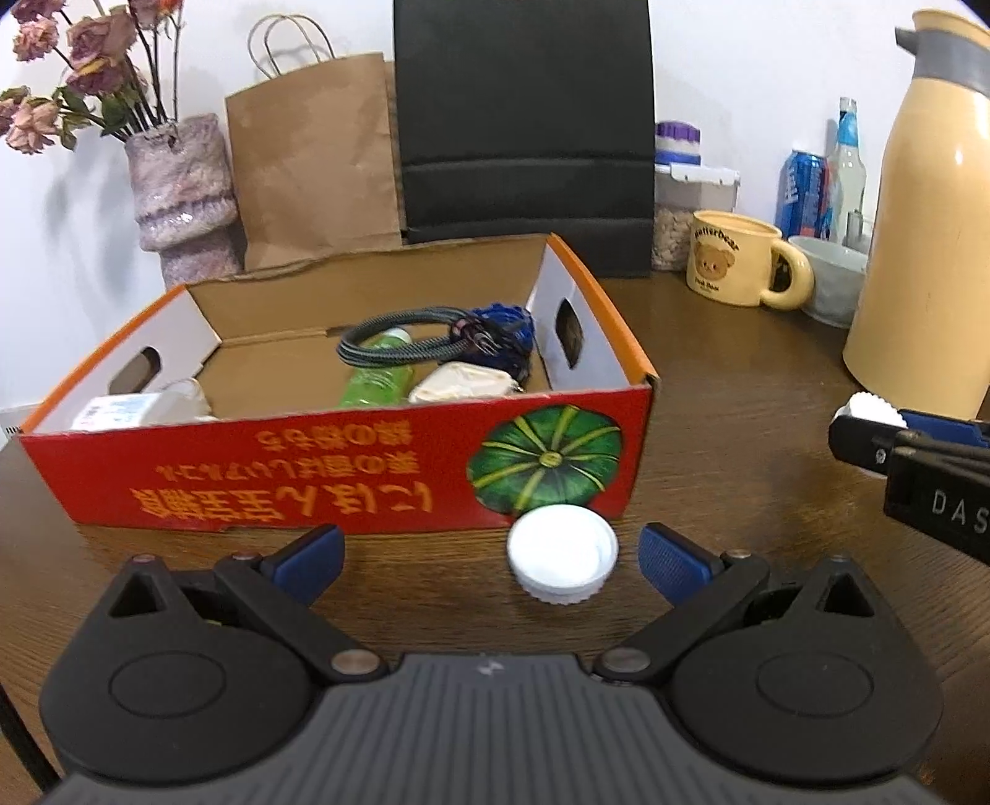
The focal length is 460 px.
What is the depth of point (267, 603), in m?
0.073
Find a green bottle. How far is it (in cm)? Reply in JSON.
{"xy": [369, 387], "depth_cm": 23.7}
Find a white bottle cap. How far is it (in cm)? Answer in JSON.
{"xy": [562, 548], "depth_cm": 16.5}
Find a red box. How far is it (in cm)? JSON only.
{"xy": [279, 459], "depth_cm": 16.3}
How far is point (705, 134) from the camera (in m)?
0.469
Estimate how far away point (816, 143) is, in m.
0.456
